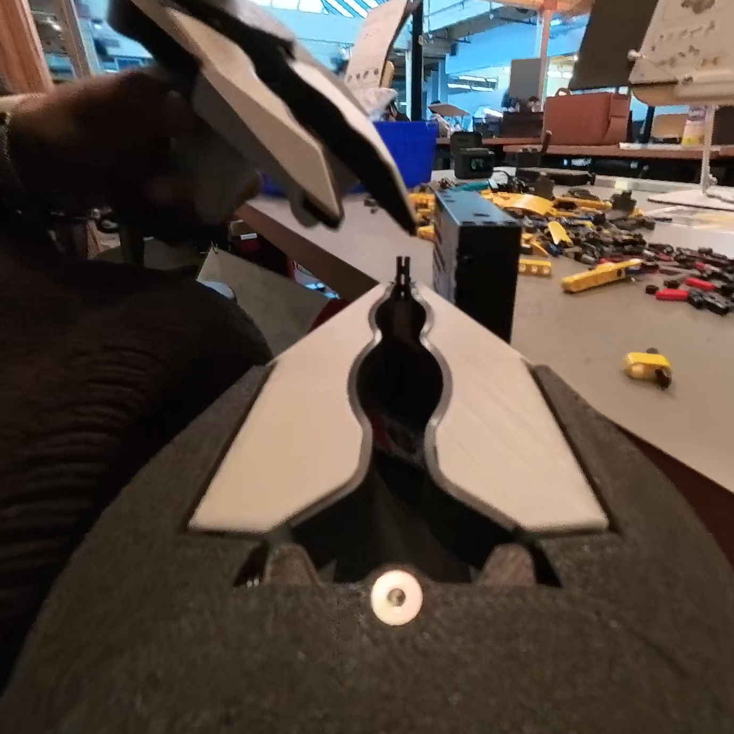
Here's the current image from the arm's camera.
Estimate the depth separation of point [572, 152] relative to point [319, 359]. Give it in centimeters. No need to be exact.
189 centimeters

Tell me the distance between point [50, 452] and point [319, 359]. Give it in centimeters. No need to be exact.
6 centimeters

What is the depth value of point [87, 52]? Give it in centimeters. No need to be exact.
488 centimeters

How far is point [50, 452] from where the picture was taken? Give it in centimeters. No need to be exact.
10 centimeters

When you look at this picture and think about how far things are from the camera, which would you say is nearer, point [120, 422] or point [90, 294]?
point [120, 422]

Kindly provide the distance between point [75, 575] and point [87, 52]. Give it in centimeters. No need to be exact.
676 centimeters

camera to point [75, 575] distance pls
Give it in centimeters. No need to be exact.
6 centimeters

